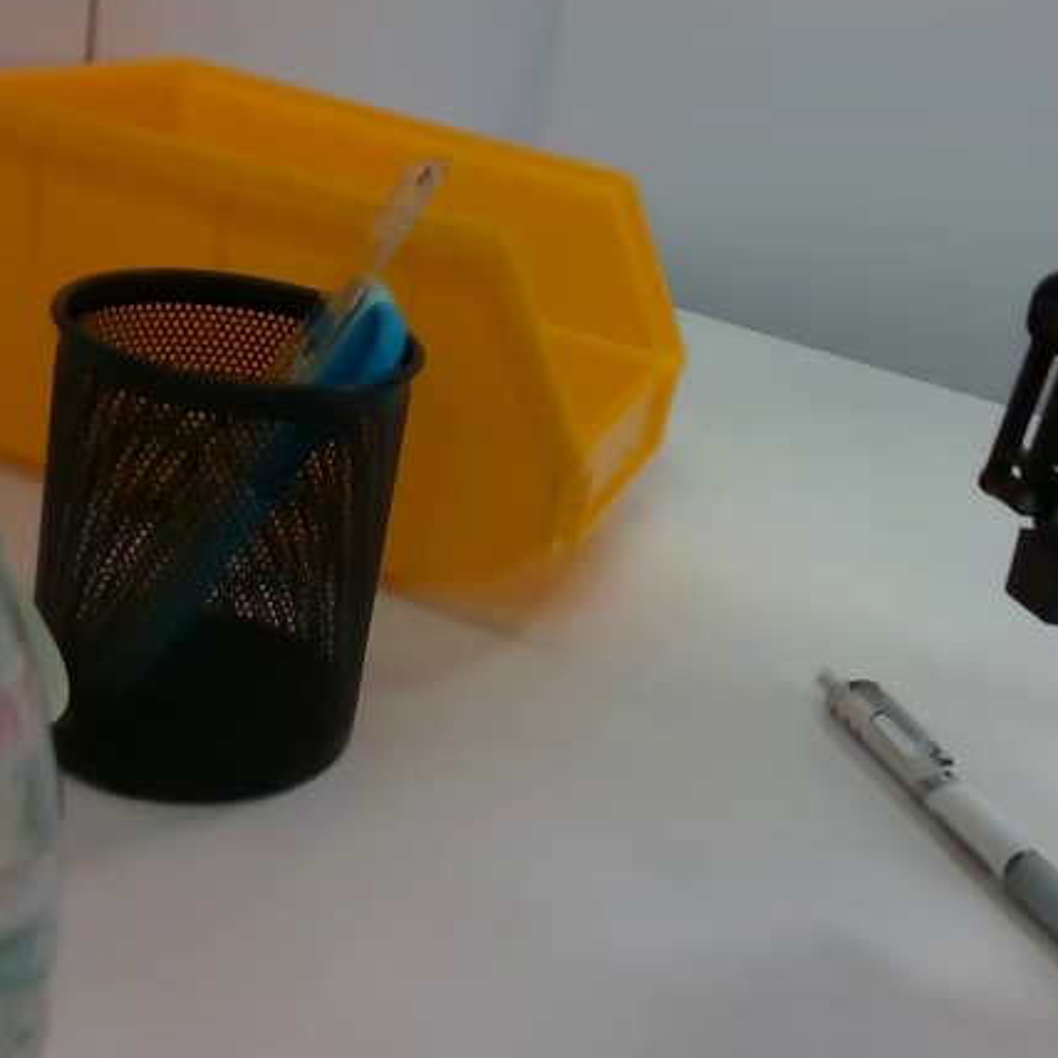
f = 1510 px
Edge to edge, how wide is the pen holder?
75 mm

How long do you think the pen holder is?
128 mm

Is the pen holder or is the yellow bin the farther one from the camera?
The yellow bin

